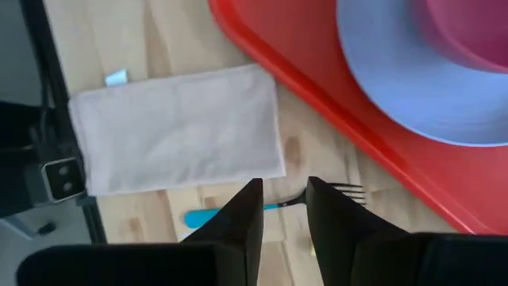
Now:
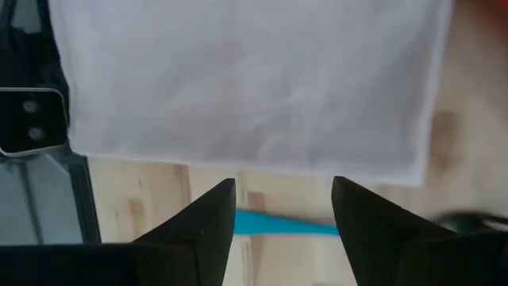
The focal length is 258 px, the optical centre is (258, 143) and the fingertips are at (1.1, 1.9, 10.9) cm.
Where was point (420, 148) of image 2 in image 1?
[280, 157]
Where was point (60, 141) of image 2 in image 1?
[80, 189]
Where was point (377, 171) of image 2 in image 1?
[263, 171]
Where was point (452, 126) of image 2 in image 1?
[297, 144]
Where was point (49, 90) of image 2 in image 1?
[73, 158]
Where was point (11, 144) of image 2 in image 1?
[56, 195]
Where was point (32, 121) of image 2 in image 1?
[64, 180]
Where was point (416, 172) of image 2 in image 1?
[281, 169]
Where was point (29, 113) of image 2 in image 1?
[63, 175]
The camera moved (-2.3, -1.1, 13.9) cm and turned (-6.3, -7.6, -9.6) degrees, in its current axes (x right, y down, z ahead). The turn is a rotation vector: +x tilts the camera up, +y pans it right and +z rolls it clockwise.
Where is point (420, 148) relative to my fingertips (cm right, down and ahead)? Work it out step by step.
Match in image 1: (280, 157)
Lens distortion: small
With the camera's turn undone = (280, 157) rotated by (6.3, 7.6, 9.6) degrees = (315, 135)
Disparity in x = 315 - 420 = -105 px
Pixels from centre = 315 - 258 = 57 px
Depth = (focal length * move right - pixels from centre * move ahead) / disparity = (258 * (-2.3) - 57 * 13.9) / (-105) = (-593.4 - 792.3) / (-105) = -1385.7 / (-105) = 13.2 cm
Right of the camera = (x - centre x) * depth / focal length = (420 - 258) * 13.2 / 258 = 8.3 cm
Down from the camera = (y - centre y) * depth / focal length = (148 - 143) * 13.2 / 258 = 0.3 cm
Offset = (right, down, depth) - fingertips = (8.3, 0.3, 13.2) - (1.1, 1.9, 10.9) = (7.2, -1.6, 2.3) cm
Between the fingers? no
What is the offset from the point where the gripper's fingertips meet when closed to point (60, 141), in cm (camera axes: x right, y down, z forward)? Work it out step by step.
Match in image 1: (80, 189)
Lens distortion: small
With the camera's turn undone = (80, 189) rotated by (6.3, 7.6, 9.6) degrees = (125, 133)
Disparity in x = 125 - 60 = 65 px
Pixels from centre = 125 - 258 = -133 px
Depth = (focal length * move right - pixels from centre * move ahead) / disparity = (258 * (-2.3) - (-133) * 13.9) / 65 = (-593.4 - (-1848.7)) / 65 = 1255.3 / 65 = 19.3 cm
Right of the camera ≈ -15.0 cm
Down from the camera ≈ -0.2 cm
Offset = (right, down, depth) - fingertips = (-15.0, -0.2, 19.3) - (1.1, 1.9, 10.9) = (-16.1, -2.1, 8.4) cm
Between the fingers? no
